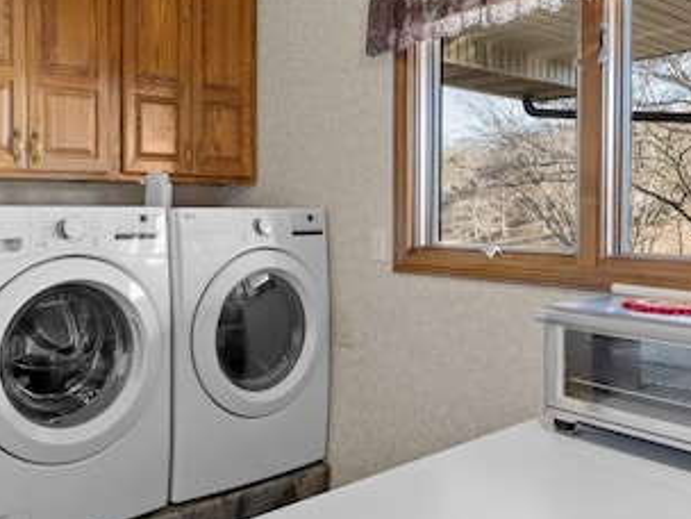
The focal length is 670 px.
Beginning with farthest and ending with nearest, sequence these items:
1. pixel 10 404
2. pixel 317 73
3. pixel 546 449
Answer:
pixel 317 73, pixel 10 404, pixel 546 449

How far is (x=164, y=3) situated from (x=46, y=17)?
1.60ft

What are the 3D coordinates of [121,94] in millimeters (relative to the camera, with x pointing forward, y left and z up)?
(2351, 834, 614)

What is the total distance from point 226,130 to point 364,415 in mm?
1242

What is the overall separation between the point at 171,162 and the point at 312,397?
1.04 m

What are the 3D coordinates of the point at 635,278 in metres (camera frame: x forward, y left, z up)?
(1.81, -0.69, -0.04)

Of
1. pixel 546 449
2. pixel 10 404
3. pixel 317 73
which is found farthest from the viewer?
pixel 317 73

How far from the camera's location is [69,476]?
1.86 metres

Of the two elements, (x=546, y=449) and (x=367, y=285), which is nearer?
(x=546, y=449)

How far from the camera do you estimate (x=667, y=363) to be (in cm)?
150

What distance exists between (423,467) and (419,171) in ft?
4.04

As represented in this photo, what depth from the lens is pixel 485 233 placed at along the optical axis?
223 centimetres

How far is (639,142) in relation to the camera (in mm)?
1893

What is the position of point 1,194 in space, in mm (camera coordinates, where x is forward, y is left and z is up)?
(2338, 1301, 243)

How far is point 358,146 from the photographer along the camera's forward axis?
2.43 m

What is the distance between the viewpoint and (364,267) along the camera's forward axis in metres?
2.45

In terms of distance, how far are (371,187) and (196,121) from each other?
2.52ft

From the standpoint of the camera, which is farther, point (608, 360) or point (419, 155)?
point (419, 155)

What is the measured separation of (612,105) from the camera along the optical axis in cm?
189

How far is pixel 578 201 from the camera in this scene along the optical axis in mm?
1941

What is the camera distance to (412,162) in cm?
229

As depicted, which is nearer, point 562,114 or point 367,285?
point 562,114

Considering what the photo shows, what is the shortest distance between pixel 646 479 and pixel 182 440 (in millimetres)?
1337
